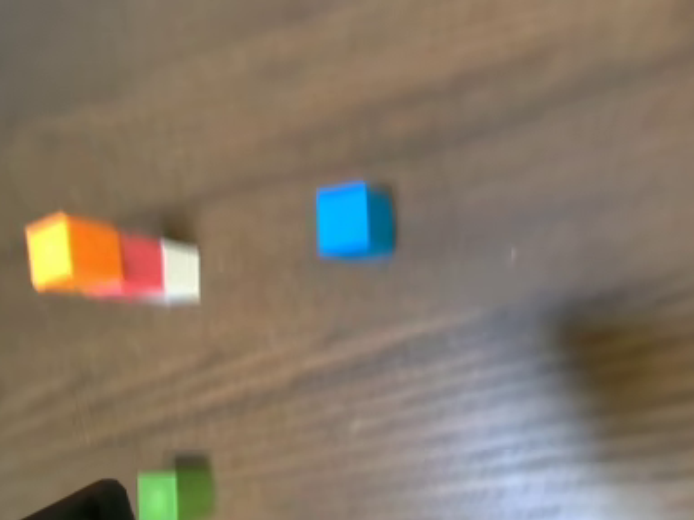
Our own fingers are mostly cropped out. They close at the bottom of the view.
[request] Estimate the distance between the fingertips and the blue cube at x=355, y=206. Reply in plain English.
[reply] It's 19.2 centimetres.
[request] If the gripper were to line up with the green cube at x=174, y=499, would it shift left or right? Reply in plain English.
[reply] The green cube at x=174, y=499? left.
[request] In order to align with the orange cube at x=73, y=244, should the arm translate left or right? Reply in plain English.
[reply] It's left for the orange cube at x=73, y=244.
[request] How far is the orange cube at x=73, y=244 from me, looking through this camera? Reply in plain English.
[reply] About 26.3 centimetres from the camera.
